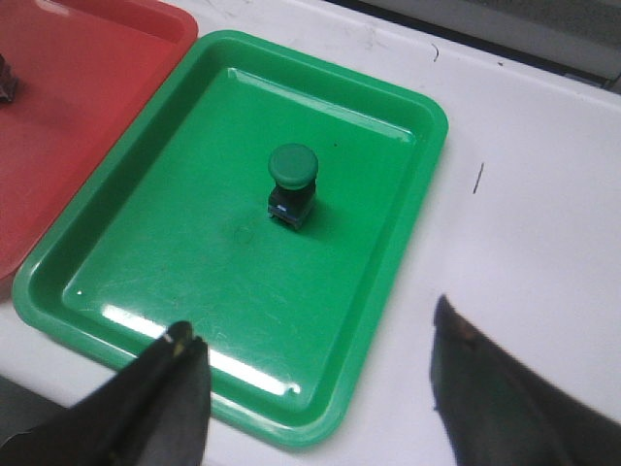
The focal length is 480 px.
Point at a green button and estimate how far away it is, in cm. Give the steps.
Pixel: (294, 165)
Edge pixels: (269, 166), (317, 166)
Span in the image = 317 - 269 = 48 px
Real span ≈ 3.6 cm
Distance = focal length × real span / span in the image = 480 × 3.6 / 48 = 36.0 cm
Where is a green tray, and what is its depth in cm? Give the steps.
Pixel: (167, 238)
Edge pixels: (92, 175), (391, 284)
Span in the image = √((391 - 92)² + (284 - 175)²) = 318 px
Real span ≈ 25.9 cm
Distance = focal length × real span / span in the image = 480 × 25.9 / 318 = 39.1 cm
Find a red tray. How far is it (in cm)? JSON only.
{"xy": [89, 60], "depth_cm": 48.8}
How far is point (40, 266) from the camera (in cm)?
35.5
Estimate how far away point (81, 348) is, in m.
0.332
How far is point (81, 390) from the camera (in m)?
0.338
